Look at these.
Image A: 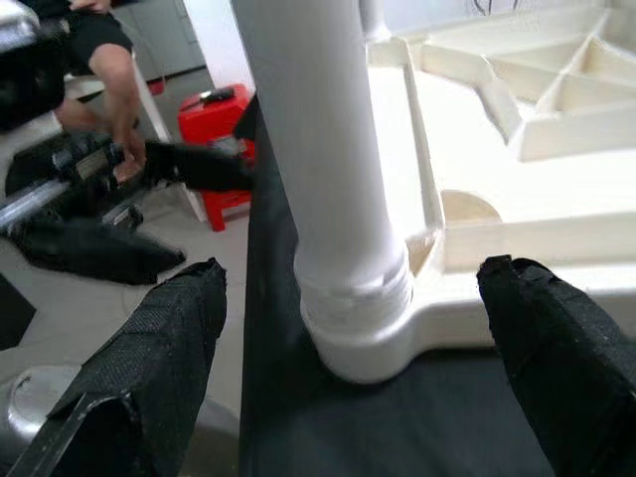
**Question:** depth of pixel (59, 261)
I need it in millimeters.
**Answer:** approx. 163 millimetres

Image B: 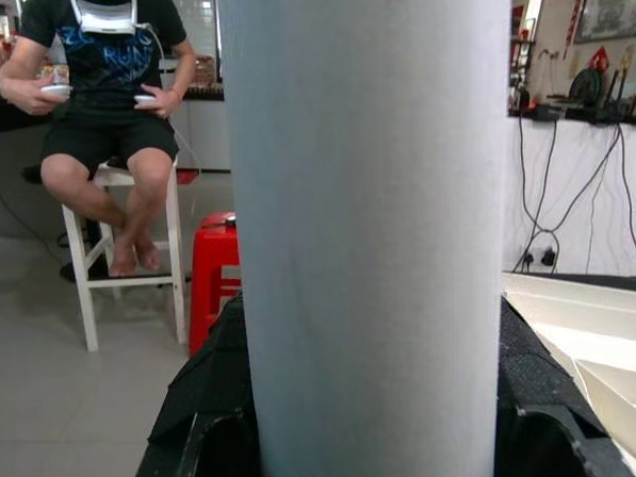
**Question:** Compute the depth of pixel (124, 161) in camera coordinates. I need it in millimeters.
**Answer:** approx. 1321 millimetres

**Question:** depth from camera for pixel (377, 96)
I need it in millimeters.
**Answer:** approx. 53 millimetres

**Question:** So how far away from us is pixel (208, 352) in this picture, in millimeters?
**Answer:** approx. 68 millimetres

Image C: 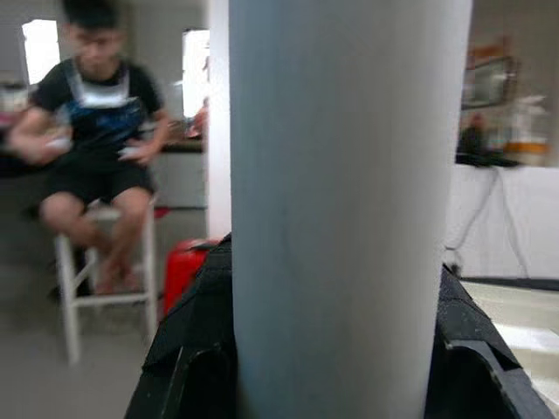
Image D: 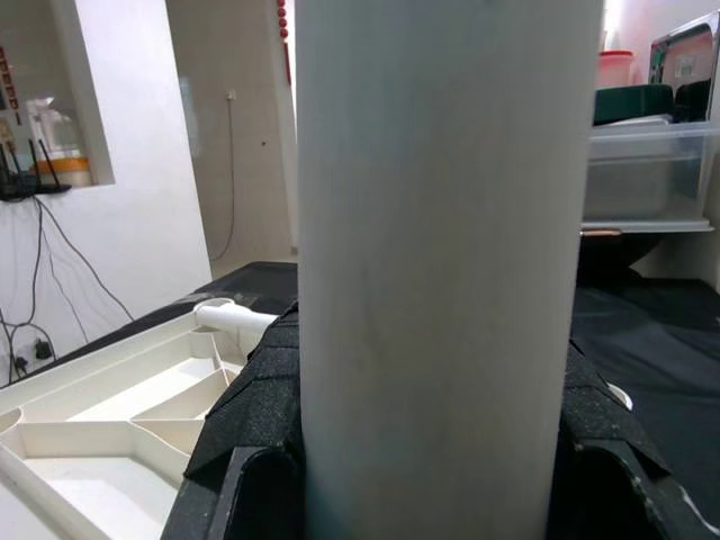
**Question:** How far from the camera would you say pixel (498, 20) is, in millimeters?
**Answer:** approx. 49 millimetres

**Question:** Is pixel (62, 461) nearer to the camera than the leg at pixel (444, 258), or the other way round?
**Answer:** the leg at pixel (444, 258)

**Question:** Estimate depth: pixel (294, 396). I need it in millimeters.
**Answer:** approx. 64 millimetres

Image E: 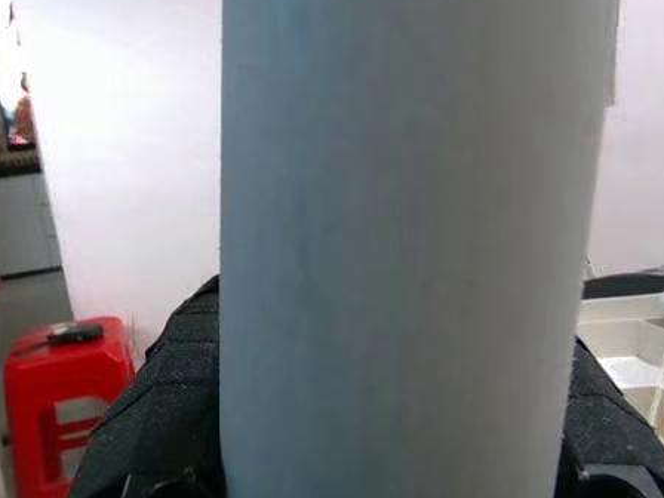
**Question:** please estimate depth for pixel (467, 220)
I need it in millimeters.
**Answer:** approx. 57 millimetres

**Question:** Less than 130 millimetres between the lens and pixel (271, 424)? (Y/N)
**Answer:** Y

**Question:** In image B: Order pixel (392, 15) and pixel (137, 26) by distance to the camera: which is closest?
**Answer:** pixel (392, 15)

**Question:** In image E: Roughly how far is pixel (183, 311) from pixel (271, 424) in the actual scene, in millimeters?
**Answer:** approx. 27 millimetres

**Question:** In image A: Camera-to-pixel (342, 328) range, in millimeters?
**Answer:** approx. 166 millimetres

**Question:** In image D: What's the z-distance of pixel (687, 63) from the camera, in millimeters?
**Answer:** approx. 604 millimetres

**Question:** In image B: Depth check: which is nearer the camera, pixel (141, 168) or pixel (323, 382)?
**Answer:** pixel (323, 382)

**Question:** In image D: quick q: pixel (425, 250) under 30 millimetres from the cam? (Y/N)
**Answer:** N

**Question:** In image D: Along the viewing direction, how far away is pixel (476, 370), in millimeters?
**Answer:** approx. 53 millimetres

